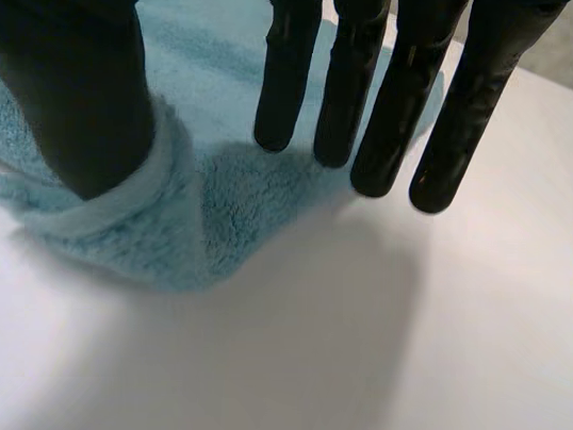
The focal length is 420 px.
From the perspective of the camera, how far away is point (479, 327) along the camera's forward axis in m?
0.165

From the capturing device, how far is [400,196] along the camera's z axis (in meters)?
0.212

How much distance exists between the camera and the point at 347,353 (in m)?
0.140

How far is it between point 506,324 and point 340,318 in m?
0.076

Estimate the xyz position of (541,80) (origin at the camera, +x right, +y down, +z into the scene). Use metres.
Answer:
(0.367, -0.194, 0.595)

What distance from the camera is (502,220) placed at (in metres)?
0.227

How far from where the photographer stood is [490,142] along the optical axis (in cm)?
32.1

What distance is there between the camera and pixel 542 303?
18.6 centimetres

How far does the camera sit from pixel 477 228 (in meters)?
0.214

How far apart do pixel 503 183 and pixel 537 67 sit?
1.531ft

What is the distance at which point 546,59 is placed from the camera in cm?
60.7

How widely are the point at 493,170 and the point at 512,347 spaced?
149 millimetres

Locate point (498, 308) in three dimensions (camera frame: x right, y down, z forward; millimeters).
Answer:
(90, 40, 176)

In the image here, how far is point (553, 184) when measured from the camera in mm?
292

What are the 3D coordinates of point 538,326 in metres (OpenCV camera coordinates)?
(0.107, 0.047, 0.175)
